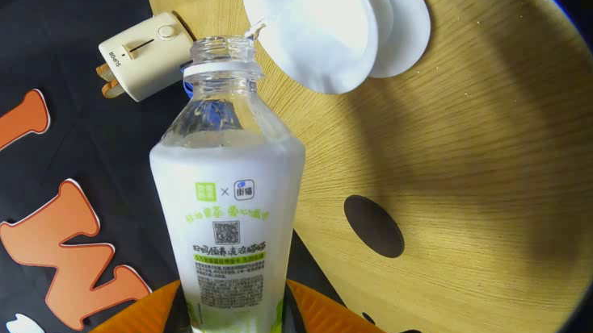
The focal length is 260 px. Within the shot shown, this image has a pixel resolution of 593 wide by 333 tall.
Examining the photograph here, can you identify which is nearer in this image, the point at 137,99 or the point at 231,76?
the point at 231,76

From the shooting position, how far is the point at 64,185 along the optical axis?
406 millimetres

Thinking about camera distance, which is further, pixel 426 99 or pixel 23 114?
pixel 23 114

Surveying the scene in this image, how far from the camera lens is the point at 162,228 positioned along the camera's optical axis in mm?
483

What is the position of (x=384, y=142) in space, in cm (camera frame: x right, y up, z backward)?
(7.8, 2.4, -21.7)

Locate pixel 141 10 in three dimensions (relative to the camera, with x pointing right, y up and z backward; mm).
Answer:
(-336, 444, -432)

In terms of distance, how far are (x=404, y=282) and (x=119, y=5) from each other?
84.3 centimetres

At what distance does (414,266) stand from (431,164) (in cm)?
17.3

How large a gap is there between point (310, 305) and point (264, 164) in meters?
0.083

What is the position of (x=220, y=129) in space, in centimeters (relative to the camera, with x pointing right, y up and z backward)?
(-2.4, 1.4, -7.9)

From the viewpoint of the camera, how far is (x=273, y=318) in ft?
0.342

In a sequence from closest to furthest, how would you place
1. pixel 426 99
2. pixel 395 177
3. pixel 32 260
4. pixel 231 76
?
pixel 231 76 < pixel 426 99 < pixel 395 177 < pixel 32 260

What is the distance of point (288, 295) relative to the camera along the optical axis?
0.118 metres

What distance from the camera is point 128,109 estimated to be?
496mm

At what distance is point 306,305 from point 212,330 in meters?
0.046

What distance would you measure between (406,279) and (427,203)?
0.560 feet

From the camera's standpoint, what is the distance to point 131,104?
499mm

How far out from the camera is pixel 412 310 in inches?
12.84

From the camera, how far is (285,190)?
0.087 meters

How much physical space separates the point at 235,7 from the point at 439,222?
1.085ft

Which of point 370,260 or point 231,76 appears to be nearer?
point 231,76

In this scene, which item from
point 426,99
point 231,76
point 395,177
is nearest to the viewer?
point 231,76

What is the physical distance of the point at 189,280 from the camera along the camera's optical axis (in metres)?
0.088
